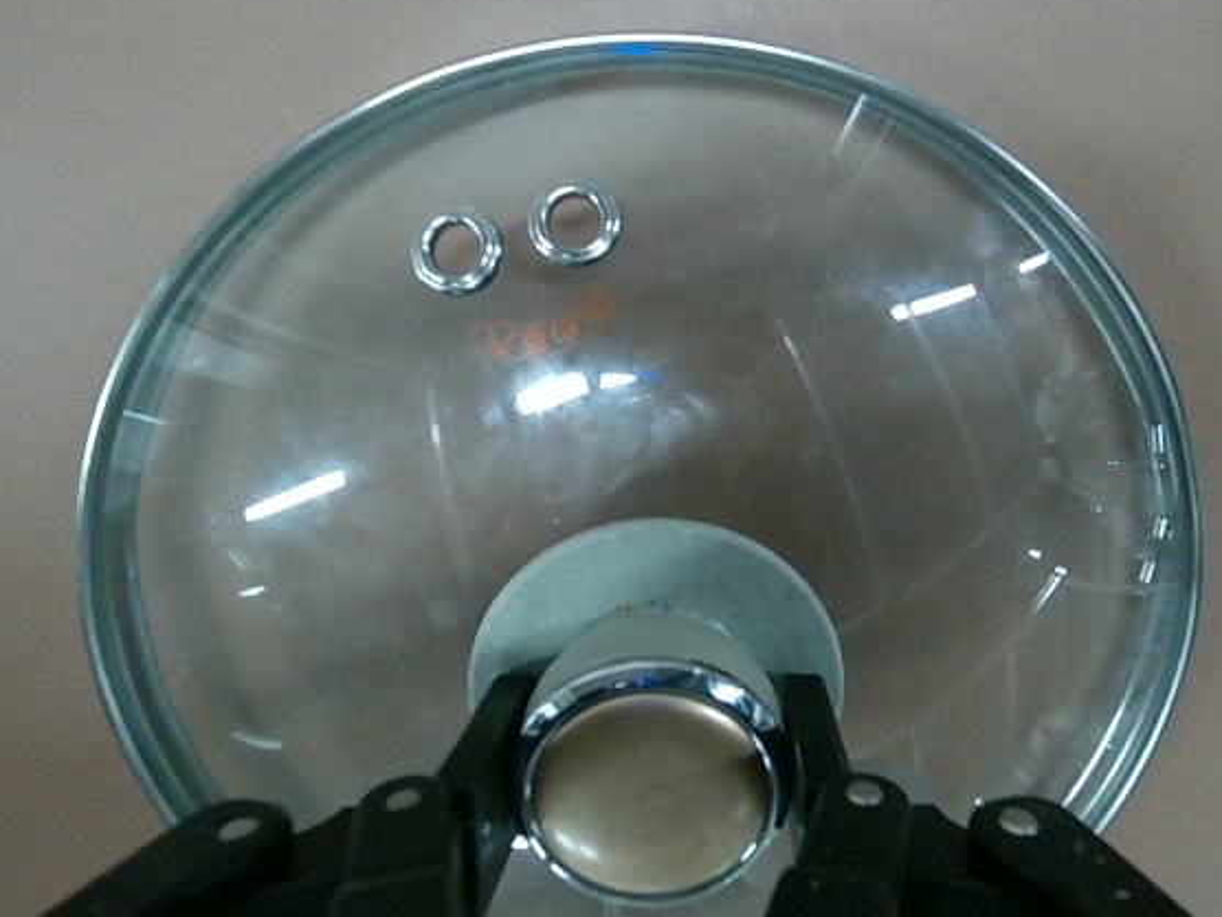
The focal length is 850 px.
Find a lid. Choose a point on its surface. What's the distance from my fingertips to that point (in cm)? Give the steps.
Where the fingertips would meet: at (656, 721), depth ≈ 16.4 cm
Lid: at (574, 289), depth ≈ 18.8 cm
Ahead = object depth - fingertip depth = 18.8 - 16.4 = 2.4 cm
Right of the fingertips ≈ -2.0 cm
Down from the fingertips ≈ -8.6 cm
Straight-line distance = sqrt(ahead^2 + right^2 + down^2) = sqrt(2.4^2 + (-2.0)^2 + (-8.6)^2) = 9.1 cm
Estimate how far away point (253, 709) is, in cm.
20.5
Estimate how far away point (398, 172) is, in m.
0.180
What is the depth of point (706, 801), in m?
0.134
